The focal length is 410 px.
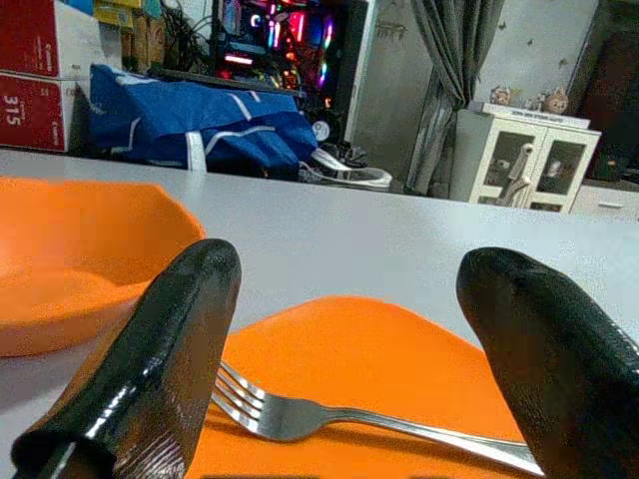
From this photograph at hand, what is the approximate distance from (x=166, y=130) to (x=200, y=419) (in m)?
0.603

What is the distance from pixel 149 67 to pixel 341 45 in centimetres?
51.2

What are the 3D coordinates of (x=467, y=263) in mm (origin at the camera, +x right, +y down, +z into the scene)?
(36, 7, 99)

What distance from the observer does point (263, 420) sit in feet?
0.608

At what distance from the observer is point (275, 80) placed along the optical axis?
1210 mm

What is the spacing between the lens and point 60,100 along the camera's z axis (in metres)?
0.615

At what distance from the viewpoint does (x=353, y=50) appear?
1128mm

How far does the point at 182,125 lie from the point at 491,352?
2.029 feet

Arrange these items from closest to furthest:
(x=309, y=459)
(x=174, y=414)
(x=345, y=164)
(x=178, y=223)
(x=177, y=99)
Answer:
(x=174, y=414) → (x=309, y=459) → (x=178, y=223) → (x=177, y=99) → (x=345, y=164)

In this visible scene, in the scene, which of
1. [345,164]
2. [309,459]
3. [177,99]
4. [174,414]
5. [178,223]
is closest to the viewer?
[174,414]

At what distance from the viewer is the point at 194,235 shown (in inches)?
10.17

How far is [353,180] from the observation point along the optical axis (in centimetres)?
79.0

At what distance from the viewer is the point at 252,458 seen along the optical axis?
17.2cm

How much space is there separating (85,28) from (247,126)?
320 mm

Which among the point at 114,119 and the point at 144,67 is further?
the point at 144,67

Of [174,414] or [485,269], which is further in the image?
[485,269]

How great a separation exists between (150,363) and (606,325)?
0.230 feet

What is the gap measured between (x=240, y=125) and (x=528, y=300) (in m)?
0.649

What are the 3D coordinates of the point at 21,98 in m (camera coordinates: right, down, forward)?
(-0.443, -0.205, 0.603)

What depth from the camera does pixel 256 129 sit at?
2.287 feet

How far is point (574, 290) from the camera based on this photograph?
0.072 m

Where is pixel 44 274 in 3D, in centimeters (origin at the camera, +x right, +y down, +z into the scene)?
(-18.9, 2.7, 27.7)

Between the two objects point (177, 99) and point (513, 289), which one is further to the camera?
point (177, 99)
